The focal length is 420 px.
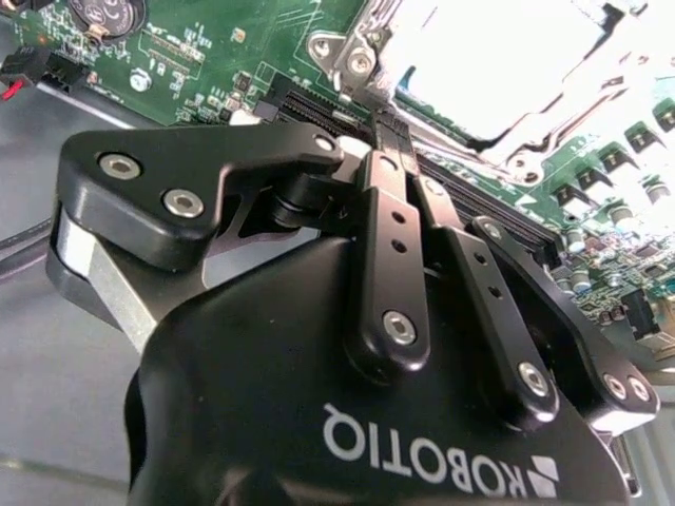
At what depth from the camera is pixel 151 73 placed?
0.146 m

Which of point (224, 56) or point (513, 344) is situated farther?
point (224, 56)

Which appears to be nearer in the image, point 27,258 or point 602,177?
point 27,258

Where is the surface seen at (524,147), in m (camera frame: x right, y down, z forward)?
(0.065, -0.035, 0.143)

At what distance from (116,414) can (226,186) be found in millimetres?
69

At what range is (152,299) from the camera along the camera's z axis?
0.077 m

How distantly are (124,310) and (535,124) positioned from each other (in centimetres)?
13.0

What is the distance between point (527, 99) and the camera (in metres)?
0.129

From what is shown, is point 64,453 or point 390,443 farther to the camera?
point 64,453

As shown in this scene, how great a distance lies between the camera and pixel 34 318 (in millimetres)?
115

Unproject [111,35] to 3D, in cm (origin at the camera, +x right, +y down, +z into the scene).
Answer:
(-7.2, -6.9, 13.3)

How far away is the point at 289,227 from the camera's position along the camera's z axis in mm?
132

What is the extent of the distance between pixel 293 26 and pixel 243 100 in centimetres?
3.2

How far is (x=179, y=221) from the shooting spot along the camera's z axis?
3.08 inches

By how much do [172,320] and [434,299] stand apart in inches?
2.33

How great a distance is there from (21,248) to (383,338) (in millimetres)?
101

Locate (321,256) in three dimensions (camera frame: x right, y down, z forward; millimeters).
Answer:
(-3, 2, 94)

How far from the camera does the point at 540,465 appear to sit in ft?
0.244

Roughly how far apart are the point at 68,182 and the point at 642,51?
14.6 cm

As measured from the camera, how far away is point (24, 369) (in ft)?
0.352

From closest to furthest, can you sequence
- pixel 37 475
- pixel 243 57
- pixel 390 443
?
pixel 390 443 < pixel 37 475 < pixel 243 57

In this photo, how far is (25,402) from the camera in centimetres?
10.3

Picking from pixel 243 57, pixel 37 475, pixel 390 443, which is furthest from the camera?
pixel 243 57
